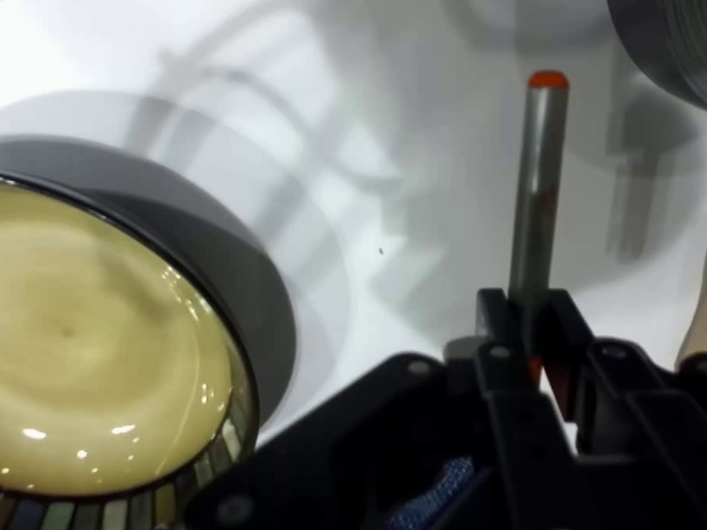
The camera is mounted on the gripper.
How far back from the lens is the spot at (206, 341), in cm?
30.1 centimetres
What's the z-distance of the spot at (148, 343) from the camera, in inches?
12.0 inches
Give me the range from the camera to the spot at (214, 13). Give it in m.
0.240 metres
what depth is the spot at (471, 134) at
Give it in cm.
26.4 centimetres
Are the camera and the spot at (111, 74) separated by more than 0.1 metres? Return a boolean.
True
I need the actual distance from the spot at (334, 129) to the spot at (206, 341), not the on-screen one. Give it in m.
0.125 metres
